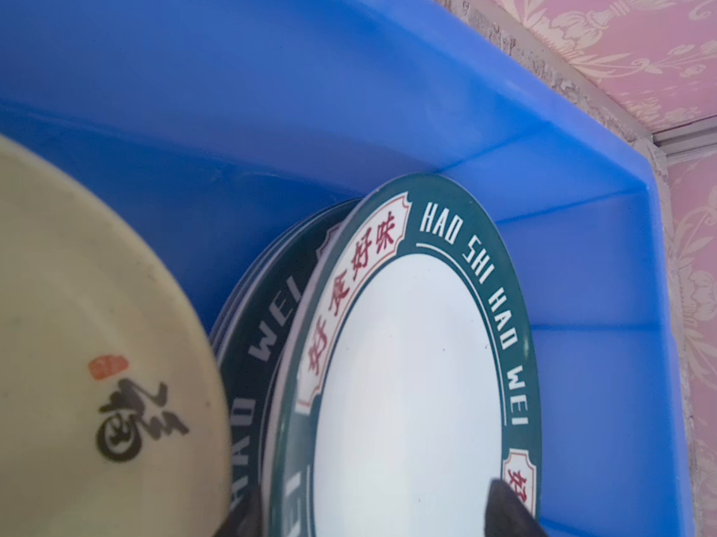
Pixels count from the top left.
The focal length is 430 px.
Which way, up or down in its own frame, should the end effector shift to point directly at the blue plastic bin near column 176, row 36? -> up
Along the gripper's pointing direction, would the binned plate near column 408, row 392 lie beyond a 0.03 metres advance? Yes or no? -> yes
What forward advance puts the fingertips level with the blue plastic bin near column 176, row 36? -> about 0.046 metres
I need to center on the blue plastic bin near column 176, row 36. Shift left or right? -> left
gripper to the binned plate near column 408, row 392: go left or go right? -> right
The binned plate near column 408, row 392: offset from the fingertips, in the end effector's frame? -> 0.012 metres right / 0.025 metres down / 0.061 metres forward
